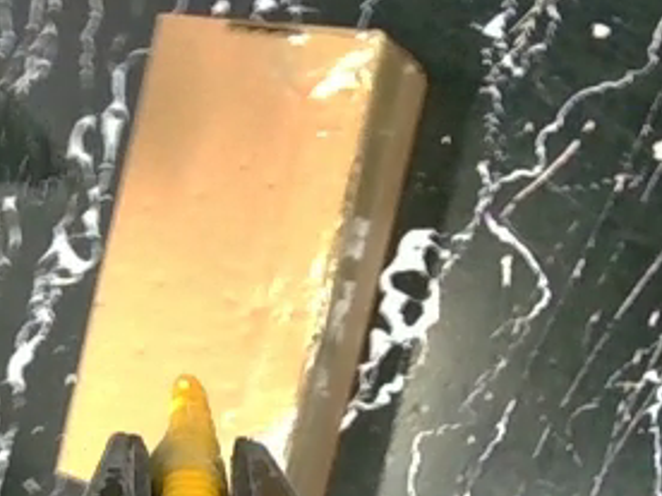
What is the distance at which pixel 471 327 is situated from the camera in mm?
353

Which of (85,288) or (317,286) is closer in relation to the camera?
(317,286)

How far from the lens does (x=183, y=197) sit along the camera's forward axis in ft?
1.132

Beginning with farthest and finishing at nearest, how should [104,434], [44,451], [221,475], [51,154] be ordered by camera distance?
[44,451], [104,434], [51,154], [221,475]

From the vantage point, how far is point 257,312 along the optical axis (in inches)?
12.91

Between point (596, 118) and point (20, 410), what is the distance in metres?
0.276

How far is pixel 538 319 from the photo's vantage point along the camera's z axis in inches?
13.57

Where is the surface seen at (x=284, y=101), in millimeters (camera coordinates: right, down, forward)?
(-17, -50, 334)

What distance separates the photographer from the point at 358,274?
13.55 inches

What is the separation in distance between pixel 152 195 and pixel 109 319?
0.050 m

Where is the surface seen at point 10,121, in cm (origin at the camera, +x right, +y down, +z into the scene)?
(-9.0, -3.6, 25.9)

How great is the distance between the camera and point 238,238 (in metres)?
0.335

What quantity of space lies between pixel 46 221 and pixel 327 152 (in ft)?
0.554

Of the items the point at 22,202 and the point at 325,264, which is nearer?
the point at 325,264

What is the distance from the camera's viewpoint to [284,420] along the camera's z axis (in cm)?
31.9

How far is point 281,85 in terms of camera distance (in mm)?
335

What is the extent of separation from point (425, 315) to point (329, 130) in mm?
81

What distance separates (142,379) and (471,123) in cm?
15.5

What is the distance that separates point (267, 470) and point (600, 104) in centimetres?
25.8

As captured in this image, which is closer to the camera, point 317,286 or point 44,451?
point 317,286

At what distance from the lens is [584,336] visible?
0.338 meters

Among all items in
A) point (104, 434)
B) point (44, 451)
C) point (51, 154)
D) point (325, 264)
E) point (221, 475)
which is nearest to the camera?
point (221, 475)

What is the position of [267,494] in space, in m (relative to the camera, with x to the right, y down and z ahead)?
(-0.008, 0.030, 0.113)
